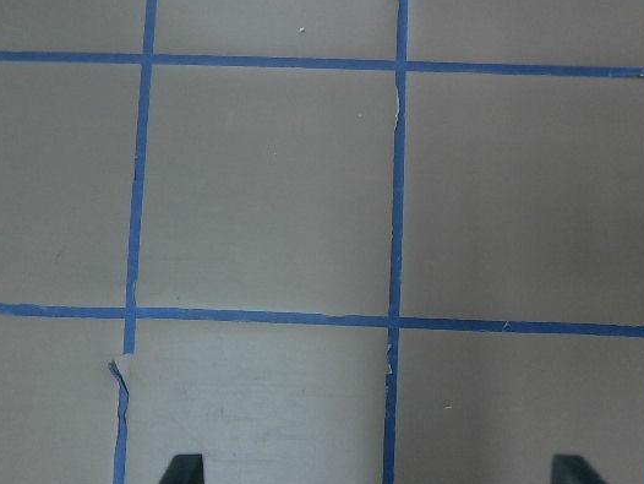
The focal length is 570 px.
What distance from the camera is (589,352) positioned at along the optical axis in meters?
0.502

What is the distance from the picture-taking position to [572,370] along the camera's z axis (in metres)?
0.501

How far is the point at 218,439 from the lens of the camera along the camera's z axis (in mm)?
506

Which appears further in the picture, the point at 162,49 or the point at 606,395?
the point at 162,49

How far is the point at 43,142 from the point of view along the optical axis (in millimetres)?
539

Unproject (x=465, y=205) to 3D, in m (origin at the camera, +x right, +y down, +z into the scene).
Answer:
(0.132, -0.034, 0.519)

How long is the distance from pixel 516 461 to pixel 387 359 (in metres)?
0.145

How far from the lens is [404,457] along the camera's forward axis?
499mm

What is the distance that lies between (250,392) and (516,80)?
37.8 centimetres

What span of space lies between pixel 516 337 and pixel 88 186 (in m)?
0.417

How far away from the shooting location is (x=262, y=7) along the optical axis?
0.545m

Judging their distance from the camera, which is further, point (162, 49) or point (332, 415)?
point (162, 49)

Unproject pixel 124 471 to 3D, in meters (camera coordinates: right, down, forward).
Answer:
(-0.178, 0.207, 0.506)

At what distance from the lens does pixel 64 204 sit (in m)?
0.533

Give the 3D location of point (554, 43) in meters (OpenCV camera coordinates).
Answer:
(0.217, -0.185, 0.531)

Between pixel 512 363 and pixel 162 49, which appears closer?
pixel 512 363

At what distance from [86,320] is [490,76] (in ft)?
1.432

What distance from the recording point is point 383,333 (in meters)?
0.510

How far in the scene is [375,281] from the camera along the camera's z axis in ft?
1.691

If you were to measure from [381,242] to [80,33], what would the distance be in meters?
0.348

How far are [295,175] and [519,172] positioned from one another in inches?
8.13
